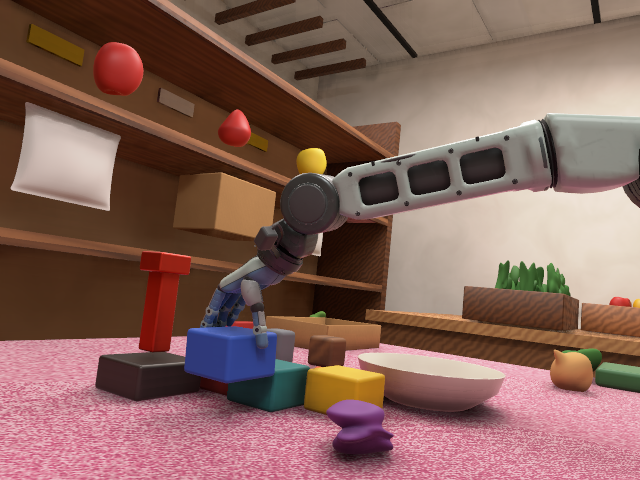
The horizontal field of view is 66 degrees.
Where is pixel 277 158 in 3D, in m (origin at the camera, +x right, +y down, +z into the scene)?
(-0.306, -0.588, 3.532)

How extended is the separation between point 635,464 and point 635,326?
8.191 feet

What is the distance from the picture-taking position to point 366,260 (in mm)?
3759

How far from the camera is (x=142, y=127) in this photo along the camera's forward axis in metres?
1.884

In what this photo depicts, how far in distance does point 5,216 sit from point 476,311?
7.502 ft

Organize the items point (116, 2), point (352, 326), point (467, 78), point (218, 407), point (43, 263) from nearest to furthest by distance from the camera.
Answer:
point (218, 407) < point (352, 326) < point (116, 2) < point (43, 263) < point (467, 78)

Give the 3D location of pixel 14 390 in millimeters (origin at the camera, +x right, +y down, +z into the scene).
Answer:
(-415, 205, 666)

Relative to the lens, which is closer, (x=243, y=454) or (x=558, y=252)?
(x=243, y=454)

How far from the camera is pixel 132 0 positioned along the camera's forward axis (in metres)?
1.942

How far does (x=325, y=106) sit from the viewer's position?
5699 millimetres

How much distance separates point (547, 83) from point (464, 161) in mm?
4446

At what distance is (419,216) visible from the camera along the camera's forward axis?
4864 mm

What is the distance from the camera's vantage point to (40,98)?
5.599ft

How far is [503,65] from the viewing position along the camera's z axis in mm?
4622

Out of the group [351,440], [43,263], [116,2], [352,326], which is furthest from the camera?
[43,263]

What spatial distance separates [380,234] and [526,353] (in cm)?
152.2

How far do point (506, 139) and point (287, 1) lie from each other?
12.615 ft

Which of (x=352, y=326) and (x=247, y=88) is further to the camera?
(x=247, y=88)

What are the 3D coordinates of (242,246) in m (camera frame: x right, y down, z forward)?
(-0.514, 0.043, 3.250)

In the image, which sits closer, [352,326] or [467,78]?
[352,326]

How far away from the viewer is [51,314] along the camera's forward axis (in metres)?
2.211

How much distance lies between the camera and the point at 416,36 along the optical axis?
4720 mm

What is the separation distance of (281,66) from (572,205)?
3.169 m
